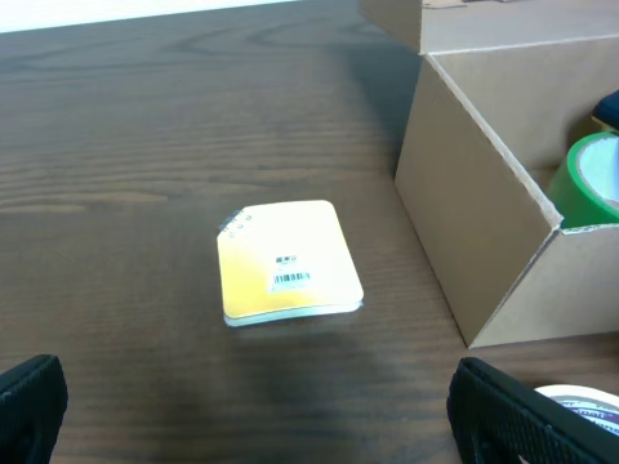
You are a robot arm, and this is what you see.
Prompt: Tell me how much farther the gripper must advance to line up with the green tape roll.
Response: 0.189 m

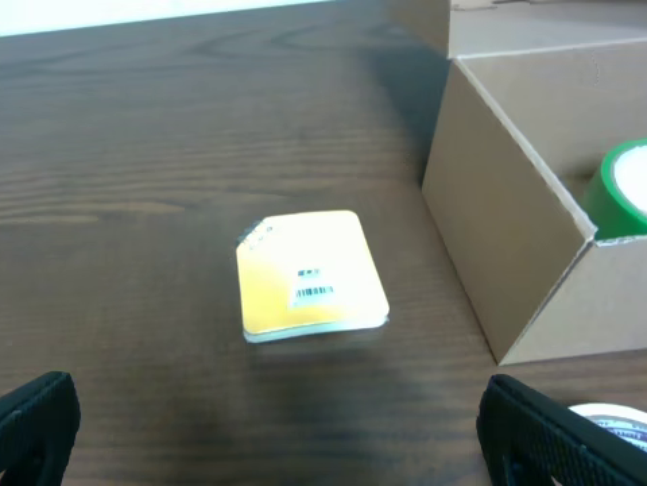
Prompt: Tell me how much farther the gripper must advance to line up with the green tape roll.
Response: 0.187 m

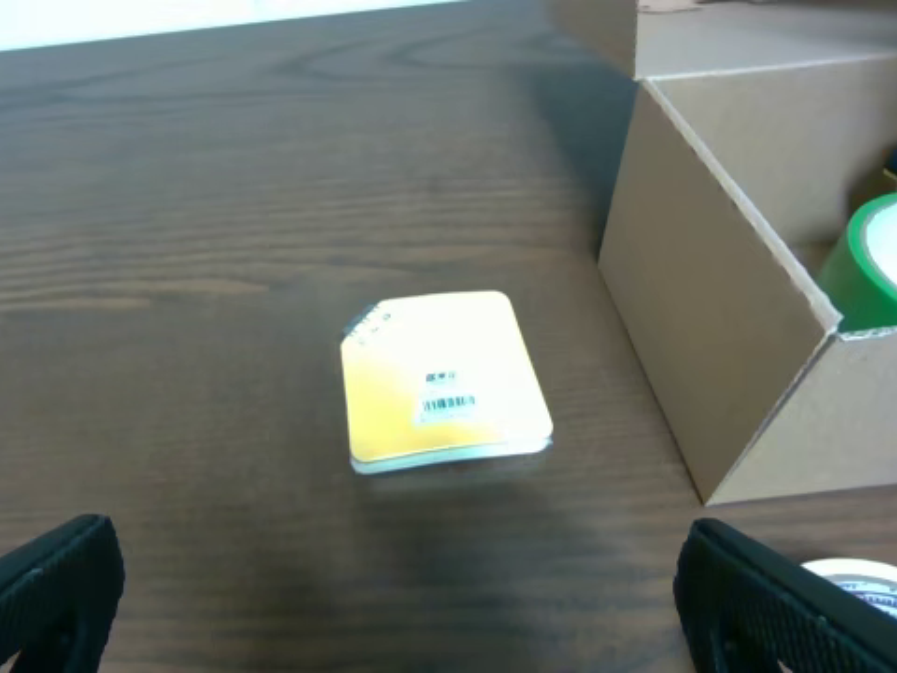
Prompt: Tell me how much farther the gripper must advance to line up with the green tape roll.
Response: 0.128 m

